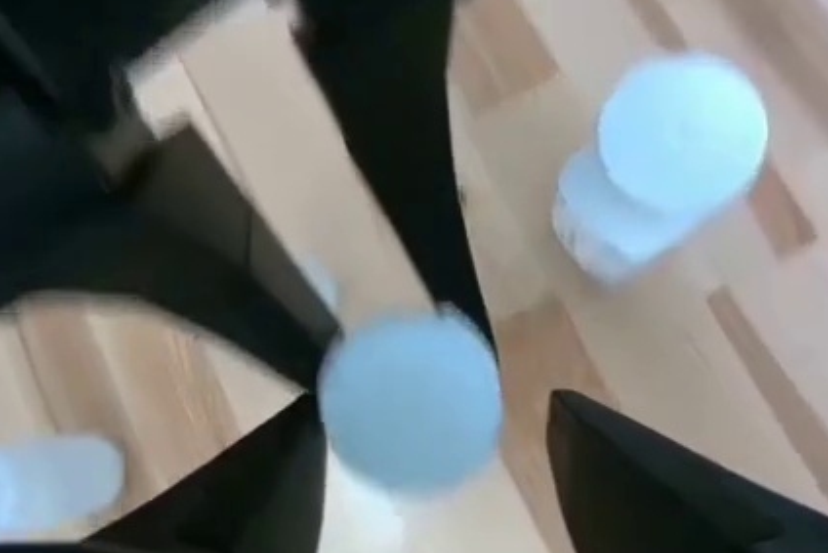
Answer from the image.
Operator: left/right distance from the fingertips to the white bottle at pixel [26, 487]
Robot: 5.0 inches to the left
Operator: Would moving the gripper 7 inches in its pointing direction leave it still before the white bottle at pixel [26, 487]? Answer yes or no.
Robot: No
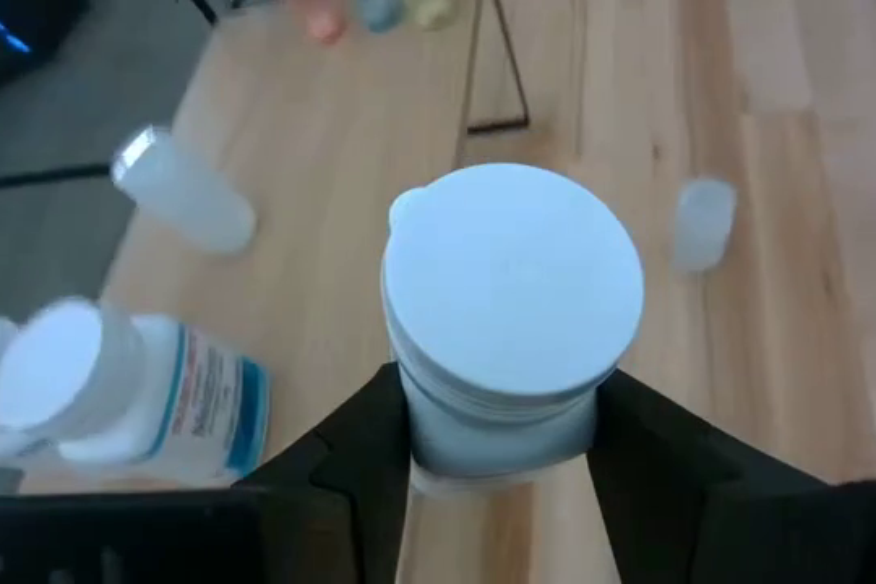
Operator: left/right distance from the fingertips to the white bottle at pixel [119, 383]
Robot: 4.1 inches to the left
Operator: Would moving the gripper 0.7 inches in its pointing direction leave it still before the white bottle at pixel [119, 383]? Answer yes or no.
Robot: Yes
